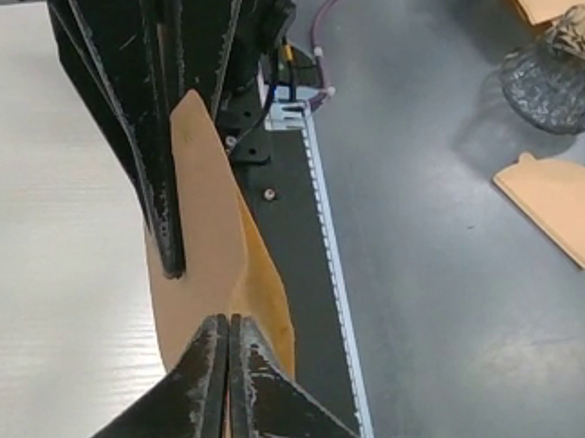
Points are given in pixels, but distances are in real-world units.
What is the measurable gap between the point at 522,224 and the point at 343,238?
0.591ft

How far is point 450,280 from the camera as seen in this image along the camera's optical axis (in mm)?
605

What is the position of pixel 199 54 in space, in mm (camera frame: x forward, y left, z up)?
(162, 22, 38)

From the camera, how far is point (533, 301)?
62.0cm

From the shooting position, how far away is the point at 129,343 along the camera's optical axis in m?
0.496

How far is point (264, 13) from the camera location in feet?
1.726

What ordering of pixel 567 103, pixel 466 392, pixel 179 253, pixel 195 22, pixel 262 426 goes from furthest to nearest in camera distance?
1. pixel 567 103
2. pixel 466 392
3. pixel 179 253
4. pixel 195 22
5. pixel 262 426

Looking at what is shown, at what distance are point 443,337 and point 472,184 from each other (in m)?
0.164

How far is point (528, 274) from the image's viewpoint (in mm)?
634

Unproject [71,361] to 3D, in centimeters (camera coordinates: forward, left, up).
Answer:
(47.7, 15.4, -9.9)

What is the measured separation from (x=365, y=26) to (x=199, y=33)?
604 mm

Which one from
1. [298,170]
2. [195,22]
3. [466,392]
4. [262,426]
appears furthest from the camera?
[298,170]

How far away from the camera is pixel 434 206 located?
2.105ft

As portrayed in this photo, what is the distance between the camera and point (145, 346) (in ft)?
1.637

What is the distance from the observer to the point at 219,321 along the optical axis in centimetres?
14.2

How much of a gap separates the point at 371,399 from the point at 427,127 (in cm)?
28.2

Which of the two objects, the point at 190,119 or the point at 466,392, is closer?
the point at 190,119

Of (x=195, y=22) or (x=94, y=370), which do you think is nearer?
(x=195, y=22)

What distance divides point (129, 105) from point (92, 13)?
0.89 inches

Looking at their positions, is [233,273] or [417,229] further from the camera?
[417,229]

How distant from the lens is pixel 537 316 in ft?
2.012

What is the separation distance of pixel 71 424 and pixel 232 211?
348 millimetres

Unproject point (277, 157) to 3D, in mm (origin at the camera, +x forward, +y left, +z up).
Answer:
(613, 14, 53)
